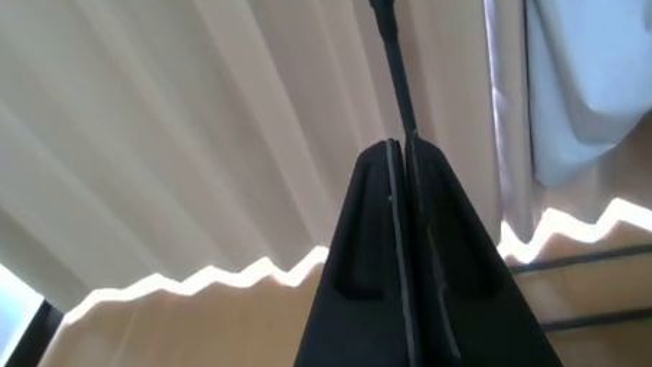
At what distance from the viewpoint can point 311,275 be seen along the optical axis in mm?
1416

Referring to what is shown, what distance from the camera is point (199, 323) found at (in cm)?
145.0

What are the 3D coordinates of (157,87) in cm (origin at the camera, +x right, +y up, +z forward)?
(-34.3, 19.9, 99.3)

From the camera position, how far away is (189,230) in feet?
4.413

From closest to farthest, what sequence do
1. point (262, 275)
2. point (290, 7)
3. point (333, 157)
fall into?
1. point (290, 7)
2. point (333, 157)
3. point (262, 275)

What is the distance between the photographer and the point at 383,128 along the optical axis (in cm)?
100.7

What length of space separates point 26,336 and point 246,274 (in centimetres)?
74.8

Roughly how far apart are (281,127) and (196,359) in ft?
2.452

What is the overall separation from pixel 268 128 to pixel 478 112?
46.2cm

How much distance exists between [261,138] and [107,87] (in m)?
0.335

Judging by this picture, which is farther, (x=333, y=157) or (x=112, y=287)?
(x=112, y=287)

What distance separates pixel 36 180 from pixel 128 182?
0.238m

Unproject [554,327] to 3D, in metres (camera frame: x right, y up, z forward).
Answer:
(0.541, -0.340, 1.071)

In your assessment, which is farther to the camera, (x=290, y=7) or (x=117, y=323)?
(x=117, y=323)

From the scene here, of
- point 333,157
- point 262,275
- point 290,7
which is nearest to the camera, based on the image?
point 290,7

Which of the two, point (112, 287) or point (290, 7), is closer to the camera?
point (290, 7)

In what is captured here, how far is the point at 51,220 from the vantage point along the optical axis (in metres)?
1.368

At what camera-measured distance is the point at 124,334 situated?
152.2 centimetres

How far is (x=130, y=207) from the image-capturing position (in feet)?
4.257

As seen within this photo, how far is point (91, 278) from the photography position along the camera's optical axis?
5.136 feet

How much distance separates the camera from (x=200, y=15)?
2.964 ft

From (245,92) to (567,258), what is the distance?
2.946 feet

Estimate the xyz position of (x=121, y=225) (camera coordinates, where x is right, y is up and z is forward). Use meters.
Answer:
(-0.561, -0.114, 1.352)
